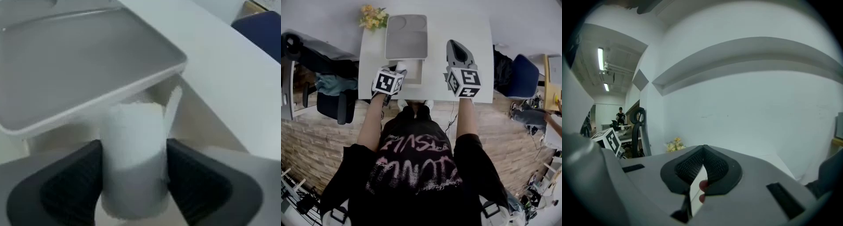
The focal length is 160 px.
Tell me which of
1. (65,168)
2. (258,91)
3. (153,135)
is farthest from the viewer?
(258,91)

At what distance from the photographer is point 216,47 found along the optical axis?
0.371 m

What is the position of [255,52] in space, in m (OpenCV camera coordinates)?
(0.345, -0.156, 0.411)

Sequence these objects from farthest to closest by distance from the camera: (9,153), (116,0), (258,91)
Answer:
(258,91) > (116,0) > (9,153)

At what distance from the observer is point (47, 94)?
0.125 m

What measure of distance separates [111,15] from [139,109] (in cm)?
18.2

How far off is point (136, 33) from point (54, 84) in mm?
124

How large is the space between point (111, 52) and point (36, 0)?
169 mm

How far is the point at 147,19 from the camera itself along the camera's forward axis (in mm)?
367

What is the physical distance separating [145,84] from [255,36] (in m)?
0.915

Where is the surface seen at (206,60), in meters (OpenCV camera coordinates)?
(0.146, -0.108, 0.331)

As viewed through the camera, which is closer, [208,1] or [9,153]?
[9,153]

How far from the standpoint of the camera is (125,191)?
96 millimetres

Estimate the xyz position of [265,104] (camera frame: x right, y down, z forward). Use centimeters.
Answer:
(25.4, -0.2, 30.1)

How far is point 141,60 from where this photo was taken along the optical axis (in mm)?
171

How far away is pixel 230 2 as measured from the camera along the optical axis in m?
0.879

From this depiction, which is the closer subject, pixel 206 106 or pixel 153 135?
pixel 153 135

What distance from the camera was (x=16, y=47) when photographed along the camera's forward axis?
0.453 ft

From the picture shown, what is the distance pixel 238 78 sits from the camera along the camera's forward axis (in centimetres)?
32.3

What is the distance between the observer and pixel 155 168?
0.319 feet

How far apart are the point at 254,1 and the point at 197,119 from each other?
144.7cm

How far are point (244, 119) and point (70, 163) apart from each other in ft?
0.943

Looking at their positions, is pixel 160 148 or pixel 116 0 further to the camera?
pixel 116 0
